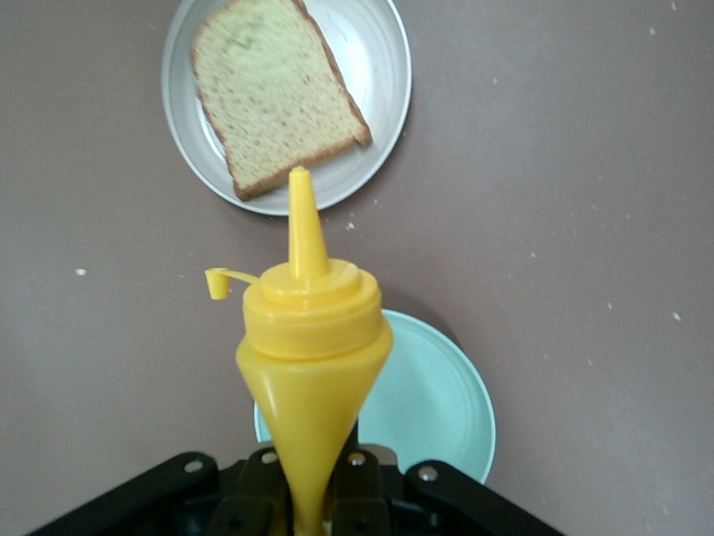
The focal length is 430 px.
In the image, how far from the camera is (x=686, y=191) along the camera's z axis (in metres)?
0.305

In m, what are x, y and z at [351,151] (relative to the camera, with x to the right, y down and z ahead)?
(-0.006, -0.092, 0.336)

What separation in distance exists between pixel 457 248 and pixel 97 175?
1.088ft

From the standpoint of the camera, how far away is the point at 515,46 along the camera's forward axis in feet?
1.031

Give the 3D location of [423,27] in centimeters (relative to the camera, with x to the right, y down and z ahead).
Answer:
(4.8, -18.4, 32.5)

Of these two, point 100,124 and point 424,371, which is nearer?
point 424,371

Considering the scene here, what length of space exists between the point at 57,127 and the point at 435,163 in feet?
1.144

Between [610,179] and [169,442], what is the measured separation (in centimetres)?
45.1

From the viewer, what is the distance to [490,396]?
0.351 meters

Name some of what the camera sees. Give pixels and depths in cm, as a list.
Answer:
- mint-green plate [430, 407]: 35.6 cm
- yellow squeeze bottle [311, 370]: 10.1 cm
- beige plate [378, 68]: 32.6 cm

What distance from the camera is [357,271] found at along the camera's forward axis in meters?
0.113

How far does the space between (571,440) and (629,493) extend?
60 millimetres

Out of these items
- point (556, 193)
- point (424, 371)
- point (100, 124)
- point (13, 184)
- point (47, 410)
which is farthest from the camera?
point (47, 410)

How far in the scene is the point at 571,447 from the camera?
0.344 metres

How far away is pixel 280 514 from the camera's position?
0.092 meters

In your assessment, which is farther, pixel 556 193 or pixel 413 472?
pixel 556 193

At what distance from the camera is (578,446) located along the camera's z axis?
34.2 centimetres

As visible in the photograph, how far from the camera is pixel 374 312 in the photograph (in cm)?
11.0
